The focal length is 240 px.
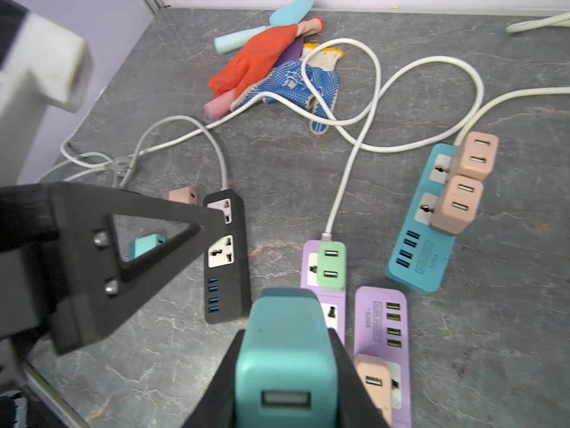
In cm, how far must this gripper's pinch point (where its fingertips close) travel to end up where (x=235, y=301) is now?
20.1

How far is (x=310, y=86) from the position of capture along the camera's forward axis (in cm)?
36.0

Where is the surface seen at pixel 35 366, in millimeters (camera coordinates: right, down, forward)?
(-366, 209, 357)

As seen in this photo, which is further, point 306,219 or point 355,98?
point 355,98

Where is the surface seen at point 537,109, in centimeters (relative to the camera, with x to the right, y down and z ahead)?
(31.6, -12.3, 29.9)

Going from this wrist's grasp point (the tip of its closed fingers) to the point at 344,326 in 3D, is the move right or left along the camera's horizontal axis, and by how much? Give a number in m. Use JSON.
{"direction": "right", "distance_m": 0.062}

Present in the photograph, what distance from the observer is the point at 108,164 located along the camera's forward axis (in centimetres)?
42.3

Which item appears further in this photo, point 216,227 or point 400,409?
point 400,409

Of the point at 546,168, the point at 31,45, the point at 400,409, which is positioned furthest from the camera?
the point at 546,168

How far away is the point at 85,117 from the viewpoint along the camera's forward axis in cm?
52.9

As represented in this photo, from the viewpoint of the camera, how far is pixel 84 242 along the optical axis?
102 millimetres

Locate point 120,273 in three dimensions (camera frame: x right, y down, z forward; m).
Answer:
(-0.080, 0.027, 0.117)

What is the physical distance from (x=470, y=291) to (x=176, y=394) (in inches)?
13.91

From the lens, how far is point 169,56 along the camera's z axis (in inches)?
20.67

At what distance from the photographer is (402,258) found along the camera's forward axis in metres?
0.26

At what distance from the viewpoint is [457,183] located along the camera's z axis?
0.728 ft

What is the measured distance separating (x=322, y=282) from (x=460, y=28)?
427 millimetres

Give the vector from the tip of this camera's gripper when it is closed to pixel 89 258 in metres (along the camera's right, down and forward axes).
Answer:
(-0.082, -0.030, 0.007)

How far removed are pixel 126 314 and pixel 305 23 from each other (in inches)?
18.45

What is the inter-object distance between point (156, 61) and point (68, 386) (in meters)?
0.58

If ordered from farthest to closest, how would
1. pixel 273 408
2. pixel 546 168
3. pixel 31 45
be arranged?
pixel 546 168 → pixel 31 45 → pixel 273 408

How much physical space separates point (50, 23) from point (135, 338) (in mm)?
345

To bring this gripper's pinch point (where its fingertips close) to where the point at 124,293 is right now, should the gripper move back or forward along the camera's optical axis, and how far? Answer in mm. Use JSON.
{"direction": "forward", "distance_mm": 19}

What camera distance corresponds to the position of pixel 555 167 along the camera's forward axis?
0.899 ft

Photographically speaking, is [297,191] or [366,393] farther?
[297,191]

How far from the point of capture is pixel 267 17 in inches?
19.09

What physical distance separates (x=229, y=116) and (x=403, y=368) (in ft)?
1.31
